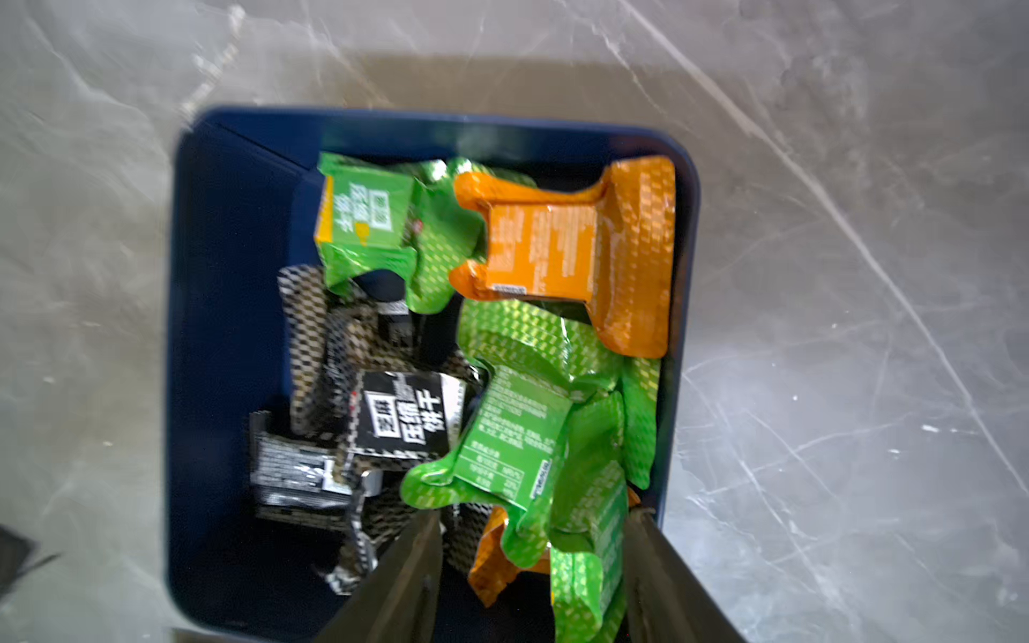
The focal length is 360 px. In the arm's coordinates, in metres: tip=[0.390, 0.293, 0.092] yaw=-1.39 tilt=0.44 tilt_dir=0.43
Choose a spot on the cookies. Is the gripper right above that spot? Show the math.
Cookies: at (518, 446)
Spot straight below the gripper: (537, 465)
Offset right in the picture ≈ -0.007 m
Offset up in the picture ≈ 0.006 m
Picture right, in the arm's axes = (cos(yaw), sin(yaw)) = (cos(-1.39), sin(-1.39)) = (0.180, -0.984)
Picture up, in the arm's axes = (-sin(yaw), cos(yaw)) = (0.984, 0.180)
Move = offset right · picture right + offset up · picture up = -0.007 · (0.180, -0.984) + 0.006 · (0.984, 0.180) = (0.005, 0.008) m
Goal = tip + move = (0.390, 0.293) + (0.005, 0.008) = (0.395, 0.301) m
Length of the move = √(0.005² + 0.008²) = 0.009 m
Lined up (within 0.02 m)? 0.009 < 0.02, so yes
